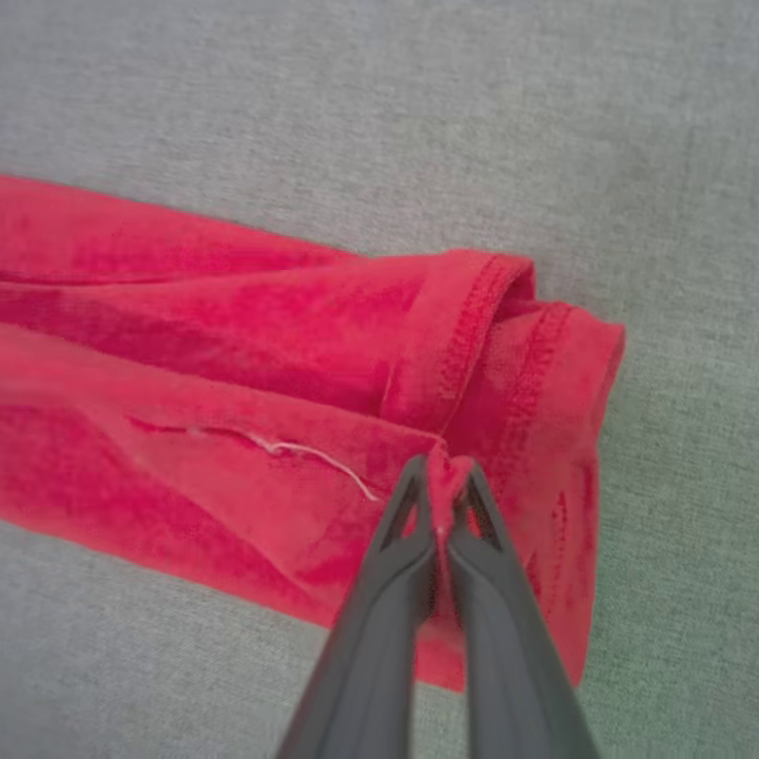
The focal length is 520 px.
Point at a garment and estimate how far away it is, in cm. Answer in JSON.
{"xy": [130, 390], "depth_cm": 14.0}
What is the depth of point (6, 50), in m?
0.186
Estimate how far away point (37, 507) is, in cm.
15.8
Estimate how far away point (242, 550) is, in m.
0.147
